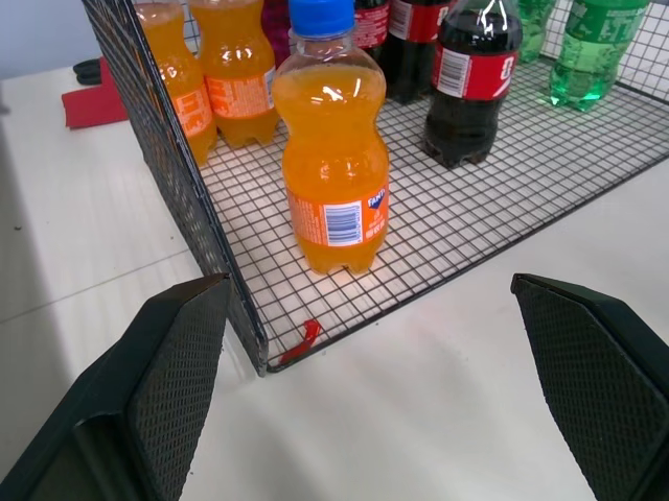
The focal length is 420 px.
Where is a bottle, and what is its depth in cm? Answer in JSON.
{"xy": [328, 91], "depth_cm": 19.1}
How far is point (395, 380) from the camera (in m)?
0.22
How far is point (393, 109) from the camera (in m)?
0.42
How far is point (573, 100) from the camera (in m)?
0.41
